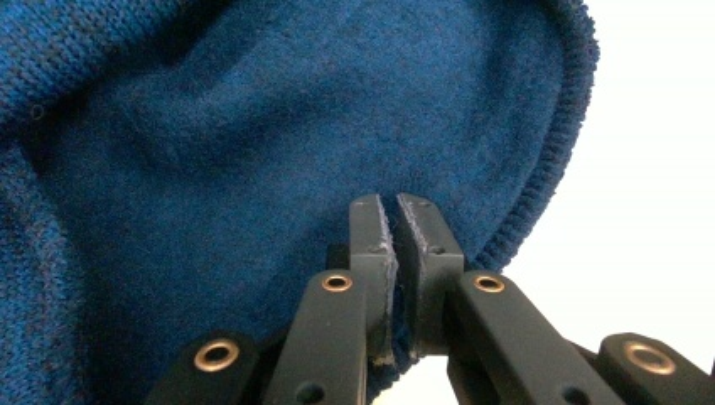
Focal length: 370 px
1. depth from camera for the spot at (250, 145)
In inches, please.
4.7 inches
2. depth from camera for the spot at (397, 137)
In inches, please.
4.8 inches
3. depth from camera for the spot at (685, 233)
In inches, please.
5.3 inches
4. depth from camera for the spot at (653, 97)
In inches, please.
5.7 inches
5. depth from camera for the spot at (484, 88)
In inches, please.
5.0 inches
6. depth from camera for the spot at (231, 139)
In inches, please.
4.6 inches
